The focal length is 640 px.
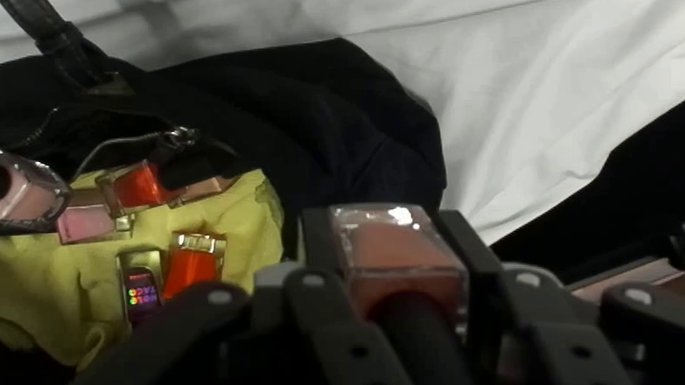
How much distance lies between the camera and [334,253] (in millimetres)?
148

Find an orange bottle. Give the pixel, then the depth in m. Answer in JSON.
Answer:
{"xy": [195, 267], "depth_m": 0.396}

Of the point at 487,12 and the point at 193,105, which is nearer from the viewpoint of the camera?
the point at 193,105

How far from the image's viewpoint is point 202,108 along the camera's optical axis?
0.816 ft

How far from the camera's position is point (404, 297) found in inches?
5.57

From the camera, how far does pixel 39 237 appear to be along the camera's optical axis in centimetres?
38.6

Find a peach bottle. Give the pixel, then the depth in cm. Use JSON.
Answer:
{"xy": [401, 264], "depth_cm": 14.5}

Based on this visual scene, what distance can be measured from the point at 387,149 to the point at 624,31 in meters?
0.188

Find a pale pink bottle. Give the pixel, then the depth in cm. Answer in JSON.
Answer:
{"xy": [25, 195], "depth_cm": 28.7}

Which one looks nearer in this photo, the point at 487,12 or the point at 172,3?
the point at 172,3

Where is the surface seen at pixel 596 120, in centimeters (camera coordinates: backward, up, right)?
(-43.8, 4.8, 16.3)

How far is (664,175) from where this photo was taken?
3.611ft

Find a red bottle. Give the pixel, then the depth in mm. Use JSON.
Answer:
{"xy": [140, 186], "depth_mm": 341}

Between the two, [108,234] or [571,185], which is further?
[571,185]

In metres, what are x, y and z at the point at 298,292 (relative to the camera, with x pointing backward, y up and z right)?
(-0.123, -0.019, -0.009)

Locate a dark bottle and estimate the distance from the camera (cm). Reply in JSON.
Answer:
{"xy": [143, 287], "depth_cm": 40.0}

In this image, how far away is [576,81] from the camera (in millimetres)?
415

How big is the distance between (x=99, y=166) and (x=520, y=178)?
0.912ft

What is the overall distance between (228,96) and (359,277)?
0.172 metres

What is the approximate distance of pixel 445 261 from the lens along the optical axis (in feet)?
0.480

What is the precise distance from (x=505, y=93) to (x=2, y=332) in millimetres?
346

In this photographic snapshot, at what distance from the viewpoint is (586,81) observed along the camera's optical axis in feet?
1.367
